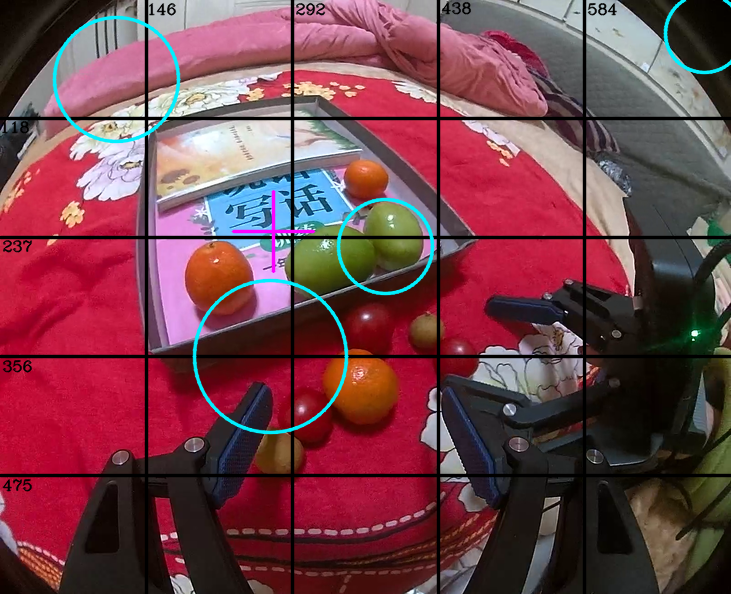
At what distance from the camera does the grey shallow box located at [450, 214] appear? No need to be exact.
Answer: 0.21 m.
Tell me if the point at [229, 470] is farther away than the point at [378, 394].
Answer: No.
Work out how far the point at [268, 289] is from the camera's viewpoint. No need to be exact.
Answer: 0.17 m.
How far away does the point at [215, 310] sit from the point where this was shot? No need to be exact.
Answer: 0.14 m.
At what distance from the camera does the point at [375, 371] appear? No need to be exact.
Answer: 0.14 m.
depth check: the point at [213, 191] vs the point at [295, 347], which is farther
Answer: The point at [213, 191].
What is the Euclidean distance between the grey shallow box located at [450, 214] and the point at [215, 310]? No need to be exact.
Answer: 0.18 m.
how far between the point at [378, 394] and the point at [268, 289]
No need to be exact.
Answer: 0.10 m.
